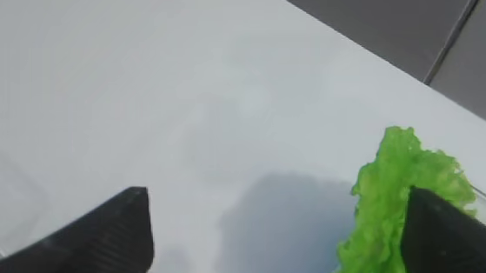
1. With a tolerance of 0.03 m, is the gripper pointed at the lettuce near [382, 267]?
No
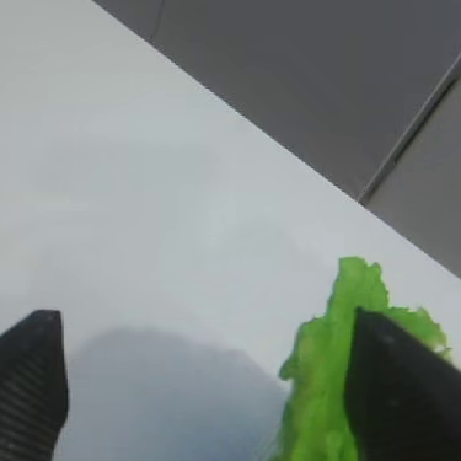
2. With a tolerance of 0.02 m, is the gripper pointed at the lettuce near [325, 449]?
No
